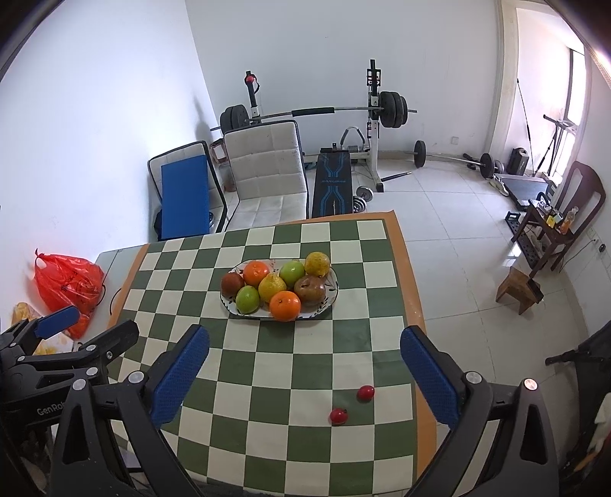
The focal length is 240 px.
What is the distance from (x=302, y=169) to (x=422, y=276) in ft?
3.14

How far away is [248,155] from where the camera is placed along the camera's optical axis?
114.2cm

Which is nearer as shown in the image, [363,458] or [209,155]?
[363,458]

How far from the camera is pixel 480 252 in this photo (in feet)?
4.51

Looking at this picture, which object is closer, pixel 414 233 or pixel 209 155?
pixel 209 155

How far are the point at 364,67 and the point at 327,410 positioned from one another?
7.688ft

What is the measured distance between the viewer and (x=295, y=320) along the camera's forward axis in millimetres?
501

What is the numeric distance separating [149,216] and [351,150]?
1.84m

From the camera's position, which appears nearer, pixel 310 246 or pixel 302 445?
pixel 302 445

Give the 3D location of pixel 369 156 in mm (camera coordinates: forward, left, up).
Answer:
(2006, -625, 972)

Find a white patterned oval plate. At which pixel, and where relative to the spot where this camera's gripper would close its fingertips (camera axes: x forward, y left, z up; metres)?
[328, 302], offset (0.365, -0.053, -0.055)

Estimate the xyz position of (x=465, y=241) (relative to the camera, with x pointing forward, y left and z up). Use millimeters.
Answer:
(1456, -1213, 139)

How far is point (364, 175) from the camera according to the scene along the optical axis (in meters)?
2.11

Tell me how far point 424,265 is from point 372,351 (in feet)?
3.78

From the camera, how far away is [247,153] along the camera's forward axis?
3.716ft

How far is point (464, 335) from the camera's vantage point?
3.427 ft

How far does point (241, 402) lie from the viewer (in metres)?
0.40

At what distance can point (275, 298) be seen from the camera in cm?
45.4
